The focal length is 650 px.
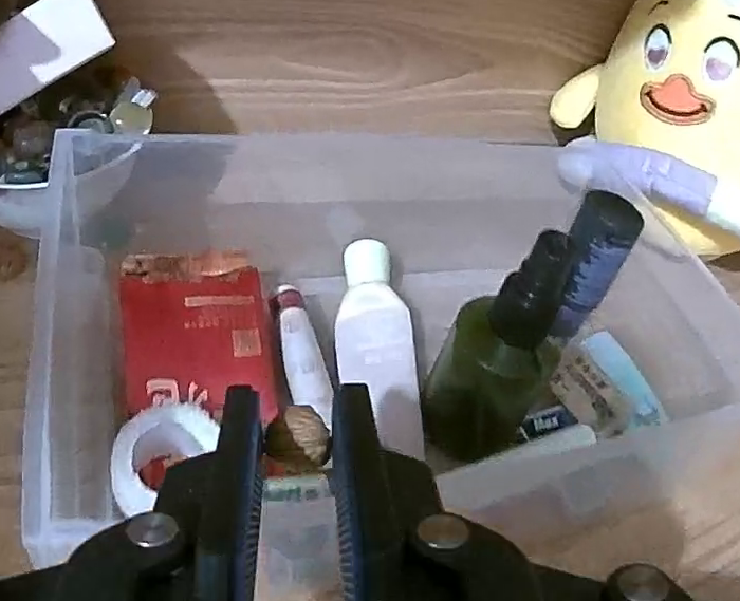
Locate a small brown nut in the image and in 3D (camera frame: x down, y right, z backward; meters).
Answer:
(296, 439), at (0.028, -0.014, -0.129)

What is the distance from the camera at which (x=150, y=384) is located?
0.728 ft

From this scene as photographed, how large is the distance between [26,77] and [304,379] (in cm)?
16.7

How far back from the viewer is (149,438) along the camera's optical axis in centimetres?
18.9

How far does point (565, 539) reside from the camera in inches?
9.26

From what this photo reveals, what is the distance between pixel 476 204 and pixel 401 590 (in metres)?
0.253

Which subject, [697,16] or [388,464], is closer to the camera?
[388,464]

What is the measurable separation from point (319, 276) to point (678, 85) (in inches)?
9.14

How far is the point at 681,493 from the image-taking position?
0.261m

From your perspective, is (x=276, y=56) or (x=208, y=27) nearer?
(x=208, y=27)

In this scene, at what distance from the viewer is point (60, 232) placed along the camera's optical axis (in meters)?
0.185

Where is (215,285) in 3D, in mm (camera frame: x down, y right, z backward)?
(-5, -59, -244)

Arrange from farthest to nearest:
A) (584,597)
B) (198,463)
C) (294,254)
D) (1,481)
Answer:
(294,254)
(1,481)
(198,463)
(584,597)

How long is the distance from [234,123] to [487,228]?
16.0 cm

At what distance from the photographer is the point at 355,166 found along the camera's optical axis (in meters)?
0.270

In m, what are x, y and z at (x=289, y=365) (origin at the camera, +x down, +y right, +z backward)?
(0.025, -0.031, -0.247)

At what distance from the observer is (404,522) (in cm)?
8.7

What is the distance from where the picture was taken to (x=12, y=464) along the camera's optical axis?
0.203 metres
